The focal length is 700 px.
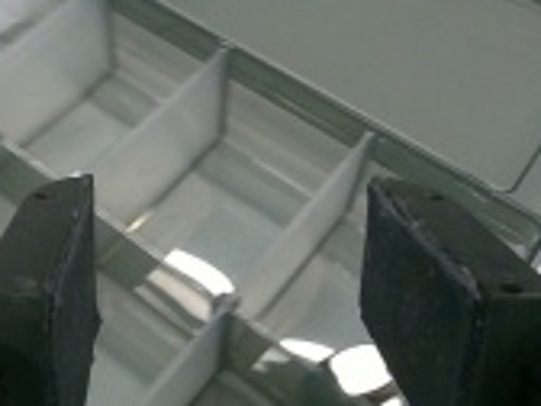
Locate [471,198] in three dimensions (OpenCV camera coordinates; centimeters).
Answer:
(5.0, -0.1, 18.5)

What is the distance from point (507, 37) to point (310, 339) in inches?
5.61

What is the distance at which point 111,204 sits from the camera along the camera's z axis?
191mm

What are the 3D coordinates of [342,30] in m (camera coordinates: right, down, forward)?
(0.026, -0.064, 0.264)

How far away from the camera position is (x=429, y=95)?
25.0 cm

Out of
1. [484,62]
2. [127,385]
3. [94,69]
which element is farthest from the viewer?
[484,62]

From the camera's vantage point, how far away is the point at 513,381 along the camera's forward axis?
0.238 feet

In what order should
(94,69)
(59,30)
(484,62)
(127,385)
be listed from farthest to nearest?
1. (484,62)
2. (94,69)
3. (59,30)
4. (127,385)

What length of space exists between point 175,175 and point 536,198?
111mm

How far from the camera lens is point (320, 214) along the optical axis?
0.19m

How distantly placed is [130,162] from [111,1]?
6.4 cm

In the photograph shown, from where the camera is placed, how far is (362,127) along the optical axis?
19.1 centimetres

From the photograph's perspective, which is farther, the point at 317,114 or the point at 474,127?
the point at 474,127

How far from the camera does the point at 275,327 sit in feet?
0.65

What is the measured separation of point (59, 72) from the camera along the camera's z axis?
8.59 inches

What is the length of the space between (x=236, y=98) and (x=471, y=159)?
0.258 ft

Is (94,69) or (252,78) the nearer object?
(252,78)

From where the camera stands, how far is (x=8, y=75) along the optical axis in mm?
197

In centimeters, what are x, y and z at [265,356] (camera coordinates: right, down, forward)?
(-0.2, 3.6, 16.7)

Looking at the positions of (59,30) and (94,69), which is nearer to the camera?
(59,30)

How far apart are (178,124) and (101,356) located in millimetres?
69

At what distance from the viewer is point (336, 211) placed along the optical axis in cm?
20.5
